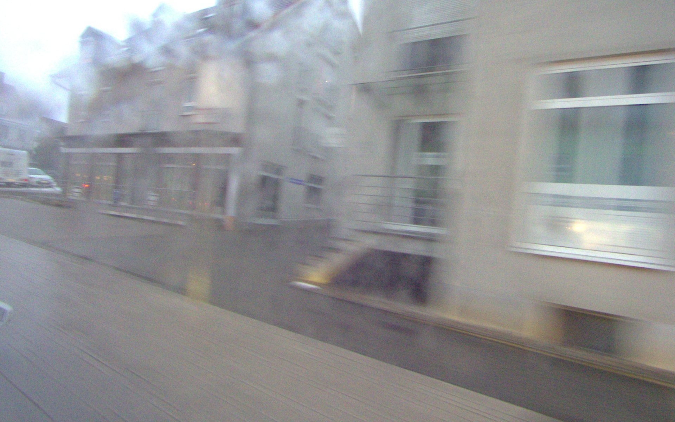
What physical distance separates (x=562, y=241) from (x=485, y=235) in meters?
0.94

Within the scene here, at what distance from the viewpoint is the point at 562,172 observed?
15.7 ft

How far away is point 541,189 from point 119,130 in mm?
18968

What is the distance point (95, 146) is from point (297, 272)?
17.1m

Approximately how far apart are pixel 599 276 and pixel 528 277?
78 cm

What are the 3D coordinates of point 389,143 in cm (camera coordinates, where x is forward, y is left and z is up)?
(782, -114, 167)

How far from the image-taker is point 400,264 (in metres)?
7.76

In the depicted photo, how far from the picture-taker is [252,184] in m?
13.9

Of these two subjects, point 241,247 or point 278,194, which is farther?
point 278,194

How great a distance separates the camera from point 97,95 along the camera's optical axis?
724 inches

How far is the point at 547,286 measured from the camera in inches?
179

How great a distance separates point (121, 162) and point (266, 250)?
12.2 meters

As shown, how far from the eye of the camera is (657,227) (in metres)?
4.11

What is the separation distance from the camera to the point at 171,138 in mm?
13349

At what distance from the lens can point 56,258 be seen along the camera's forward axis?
6.41 metres

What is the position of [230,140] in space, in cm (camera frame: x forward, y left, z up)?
(1339, 420, 297)

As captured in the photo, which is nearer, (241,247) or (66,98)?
(241,247)

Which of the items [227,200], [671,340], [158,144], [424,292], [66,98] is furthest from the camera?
[66,98]

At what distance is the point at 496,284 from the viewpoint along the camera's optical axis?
16.0 ft

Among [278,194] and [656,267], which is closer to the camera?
[656,267]

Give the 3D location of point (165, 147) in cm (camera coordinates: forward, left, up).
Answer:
(1523, 761, 306)

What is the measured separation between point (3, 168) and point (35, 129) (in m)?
29.4

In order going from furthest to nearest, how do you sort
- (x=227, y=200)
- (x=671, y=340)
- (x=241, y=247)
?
1. (x=227, y=200)
2. (x=241, y=247)
3. (x=671, y=340)
